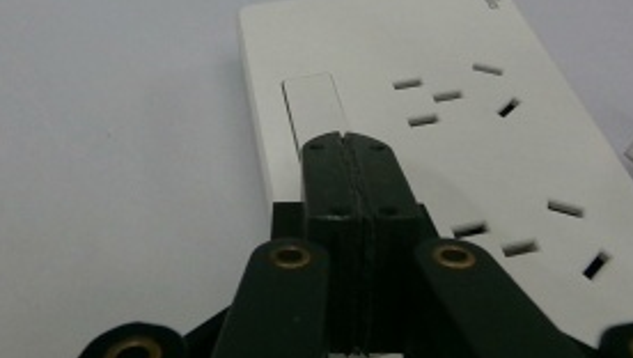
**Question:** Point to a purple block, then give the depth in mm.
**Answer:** Purple block not visible

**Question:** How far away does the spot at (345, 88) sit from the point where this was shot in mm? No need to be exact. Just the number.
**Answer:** 133

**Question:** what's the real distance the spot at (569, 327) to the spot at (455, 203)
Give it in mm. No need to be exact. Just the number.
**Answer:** 33

